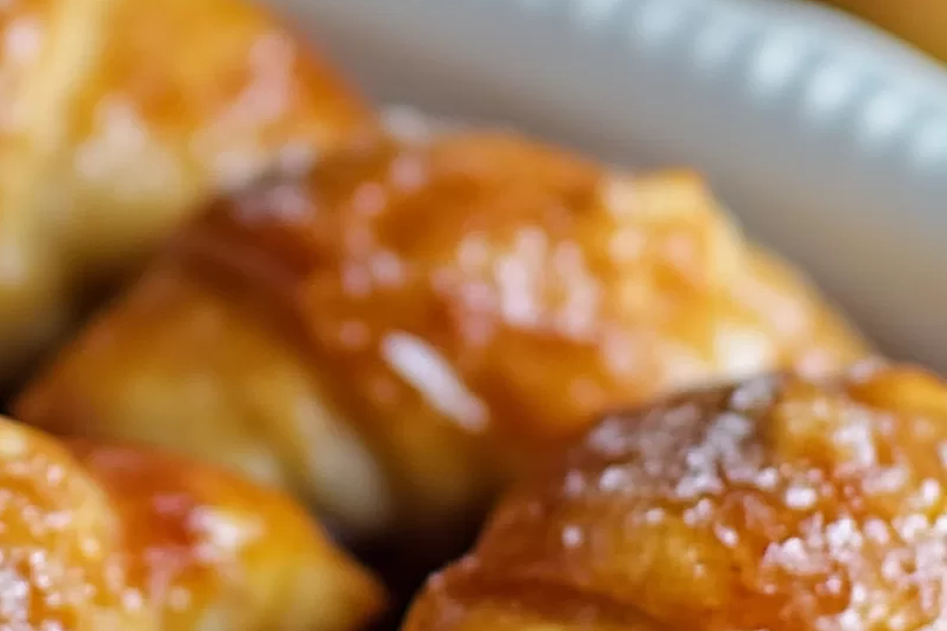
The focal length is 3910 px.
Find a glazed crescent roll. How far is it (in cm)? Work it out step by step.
Position in the image: (431, 324)
Edge pixels: (25, 394), (793, 273)
Size in pixels = sqrt((793 - 25)**2 + (394 - 273)**2) = 777 px
True size ~ 9.0 cm
Depth = focal length * true size / size in pixels = 3910 * 9.0 / 777 = 45.3 cm
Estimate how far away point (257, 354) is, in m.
0.45
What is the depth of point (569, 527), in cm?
40.9
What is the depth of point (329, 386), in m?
0.45
